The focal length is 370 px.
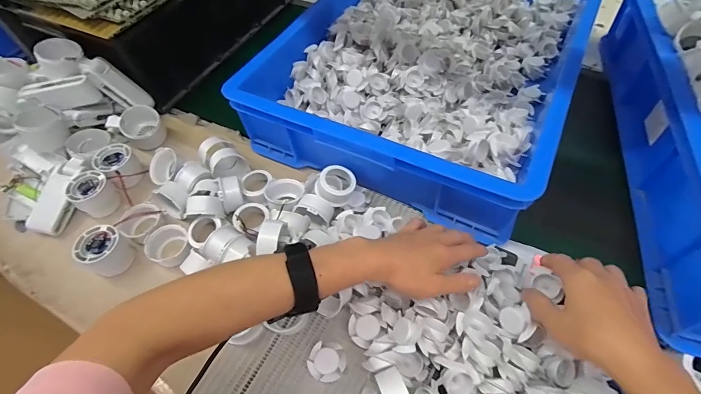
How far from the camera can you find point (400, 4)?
2.282ft

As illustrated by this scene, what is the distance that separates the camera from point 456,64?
580mm

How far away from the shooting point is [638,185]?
469 mm

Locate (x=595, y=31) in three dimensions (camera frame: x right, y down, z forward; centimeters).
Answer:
(48.2, -32.5, 72.6)

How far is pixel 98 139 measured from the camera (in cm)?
56.3

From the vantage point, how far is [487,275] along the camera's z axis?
438mm

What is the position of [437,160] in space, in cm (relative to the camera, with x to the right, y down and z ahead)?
(10.4, -4.4, 44.3)

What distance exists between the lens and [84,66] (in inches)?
22.11

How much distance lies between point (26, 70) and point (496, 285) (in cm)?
74.4

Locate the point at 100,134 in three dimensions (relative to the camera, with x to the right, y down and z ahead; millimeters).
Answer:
(-385, -95, 568)

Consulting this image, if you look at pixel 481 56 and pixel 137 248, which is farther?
pixel 481 56

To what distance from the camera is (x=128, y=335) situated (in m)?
0.256

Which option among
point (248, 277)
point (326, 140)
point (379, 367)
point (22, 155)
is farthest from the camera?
point (22, 155)

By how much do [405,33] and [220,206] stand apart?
0.399 meters

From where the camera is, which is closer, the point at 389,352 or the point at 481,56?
the point at 389,352

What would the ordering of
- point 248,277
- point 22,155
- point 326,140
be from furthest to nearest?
1. point 22,155
2. point 326,140
3. point 248,277

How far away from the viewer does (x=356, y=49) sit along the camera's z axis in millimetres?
607

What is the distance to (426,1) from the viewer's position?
0.675 meters

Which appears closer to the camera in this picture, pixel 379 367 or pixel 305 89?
pixel 379 367

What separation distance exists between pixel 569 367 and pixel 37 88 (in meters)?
0.796

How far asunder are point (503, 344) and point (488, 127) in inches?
9.74

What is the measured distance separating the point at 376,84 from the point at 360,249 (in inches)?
12.55

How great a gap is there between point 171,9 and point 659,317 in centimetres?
76.1
